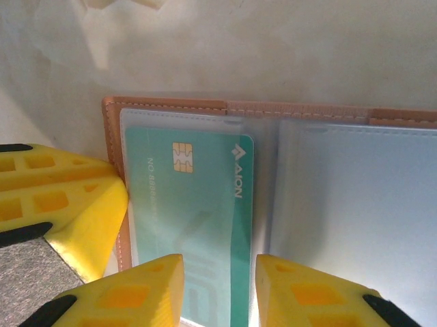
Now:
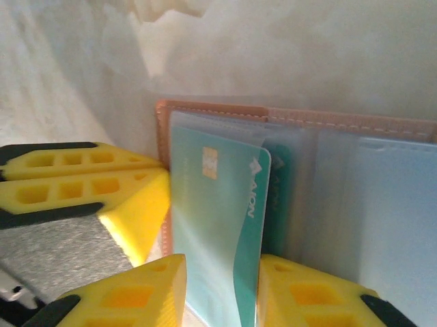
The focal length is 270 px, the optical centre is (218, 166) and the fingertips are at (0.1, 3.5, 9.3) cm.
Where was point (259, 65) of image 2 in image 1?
[220, 62]
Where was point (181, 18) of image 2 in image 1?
[135, 8]
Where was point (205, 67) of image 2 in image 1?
[163, 61]
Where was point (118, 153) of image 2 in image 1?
[59, 155]
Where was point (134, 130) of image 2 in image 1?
[77, 127]
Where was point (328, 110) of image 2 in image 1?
[283, 101]
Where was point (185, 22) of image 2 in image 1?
[140, 12]
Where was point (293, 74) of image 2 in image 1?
[253, 71]
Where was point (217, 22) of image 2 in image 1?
[176, 16]
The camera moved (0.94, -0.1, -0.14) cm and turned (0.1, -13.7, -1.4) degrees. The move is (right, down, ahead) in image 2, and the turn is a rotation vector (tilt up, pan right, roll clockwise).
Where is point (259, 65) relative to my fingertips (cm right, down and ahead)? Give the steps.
In image 1: (220, 62)
Lens distortion: small
Corrected for the turn = (220, 62) rotated by (-0.1, 13.7, 1.4) degrees = (289, 60)
Disparity in x = 289 - 259 = 30 px
Pixels from centre = 289 - 218 = 71 px
Depth = (focal length * move right - pixels from centre * move ahead) / disparity = (270 * 0.94 - 71 * (-0.14)) / 30 = (253.8 - (-9.94)) / 30 = 263.74 / 30 = 8.8 cm
Right of the camera = (x - centre x) * depth / focal length = (259 - 218) * 8.8 / 270 = 1.3 cm
Down from the camera = (y - centre y) * depth / focal length = (65 - 166) * 8.8 / 270 = -3.3 cm
From the fingertips = (right, down, depth) - fingertips = (1.3, -3.3, 8.8) - (0.1, 3.5, 9.3) = (1.2, -6.8, -0.5) cm
Between the fingers? no
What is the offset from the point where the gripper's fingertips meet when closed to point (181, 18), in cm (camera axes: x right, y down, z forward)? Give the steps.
In image 1: (135, 8)
Lens distortion: small
Corrected for the turn = (135, 8) rotated by (-0.1, 13.7, 1.4) degrees = (206, 14)
Disparity in x = 206 - 181 = 25 px
Pixels from centre = 206 - 218 = -12 px
Depth = (focal length * move right - pixels from centre * move ahead) / disparity = (270 * 0.94 - (-12) * (-0.14)) / 25 = (253.8 - 1.68) / 25 = 252.12 / 25 = 10.1 cm
Right of the camera = (x - centre x) * depth / focal length = (181 - 218) * 10.1 / 270 = -1.4 cm
Down from the camera = (y - centre y) * depth / focal length = (18 - 166) * 10.1 / 270 = -5.5 cm
From the fingertips = (right, down, depth) - fingertips = (-1.4, -5.5, 10.1) - (0.1, 3.5, 9.3) = (-1.5, -9.0, 0.8) cm
Between the fingers? no
